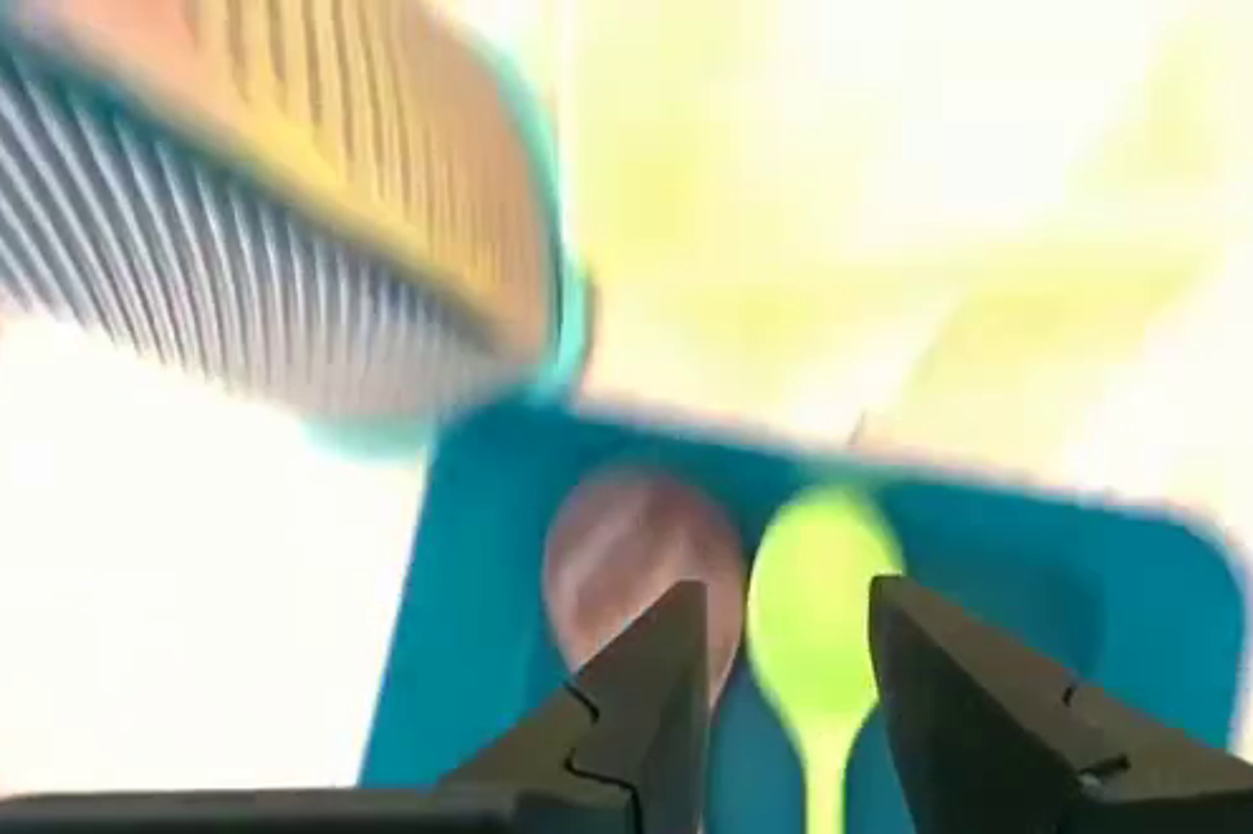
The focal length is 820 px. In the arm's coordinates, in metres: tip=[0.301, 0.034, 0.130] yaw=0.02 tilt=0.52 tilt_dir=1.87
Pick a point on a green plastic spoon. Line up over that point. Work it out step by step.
Green plastic spoon: pixel (819, 595)
Spot straight below the gripper: (814, 595)
Error right in the picture ≈ 0.001 m
Error up in the picture ≈ 0.000 m
Picture right, in the arm's axes = (cos(yaw), sin(yaw)) = (cos(0.02), sin(0.02)) = (1.000, 0.020)
Picture up, in the arm's axes = (-sin(yaw), cos(yaw)) = (-0.020, 1.000)
Move = error right * picture right + error up * picture up = 0.001 * (1.000, 0.020) + 0.000 * (-0.020, 1.000) = (0.001, 0.000) m
Target = tip + move = (0.301, 0.034) + (0.001, 0.000) = (0.302, 0.034) m
Distance to move = sqrt(0.001^2 + 0.000^2) = 0.001 m
Lined up before the move (within 0.02 m)? 0.001 < 0.02, so yes
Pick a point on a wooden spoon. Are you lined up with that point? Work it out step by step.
Wooden spoon: pixel (630, 562)
Spot straight below the gripper: (814, 595)
Error right in the picture ≈ -0.052 m
Error up in the picture ≈ 0.009 m
Picture right, in the arm's axes = (cos(yaw), sin(yaw)) = (cos(0.02), sin(0.02)) = (1.000, 0.020)
Picture up, in the arm's axes = (-sin(yaw), cos(yaw)) = (-0.020, 1.000)
Move = error right * picture right + error up * picture up = -0.052 * (1.000, 0.020) + 0.009 * (-0.020, 1.000) = (-0.052, 0.008) m
Target = tip + move = (0.301, 0.034) + (-0.052, 0.008) = (0.249, 0.042) m
Distance to move = sqrt((-0.052)^2 + 0.008^2) = 0.053 m
Lined up (within 0.02 m)? 0.053 >= 0.02, so no
